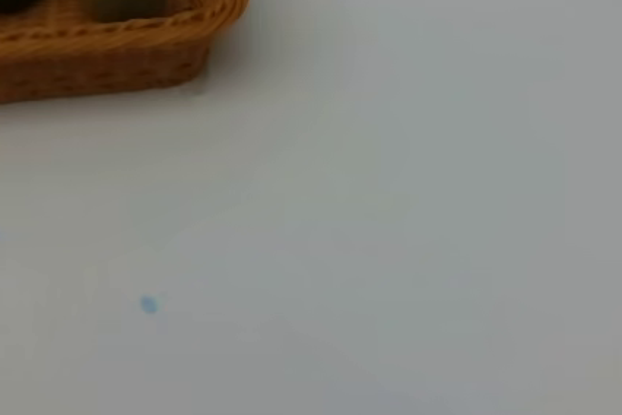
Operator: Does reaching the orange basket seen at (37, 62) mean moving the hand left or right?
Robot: left
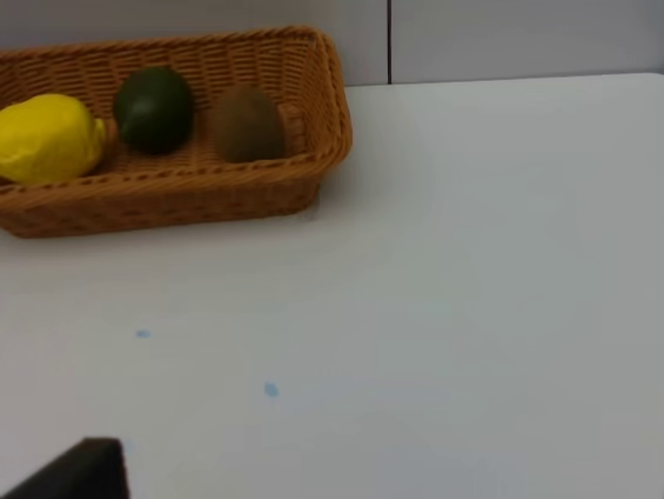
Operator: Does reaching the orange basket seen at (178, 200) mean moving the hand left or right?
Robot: left
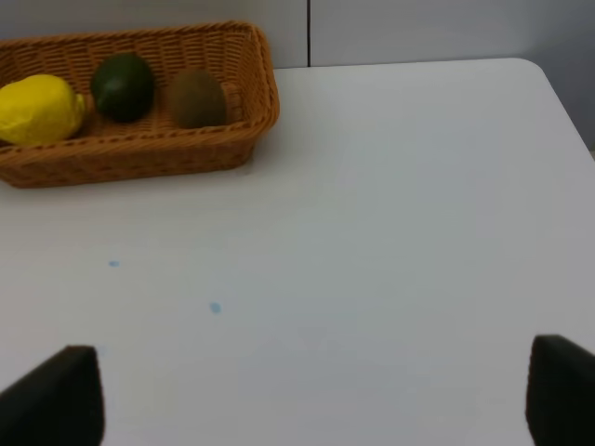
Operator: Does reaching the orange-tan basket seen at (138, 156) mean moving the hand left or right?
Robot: left
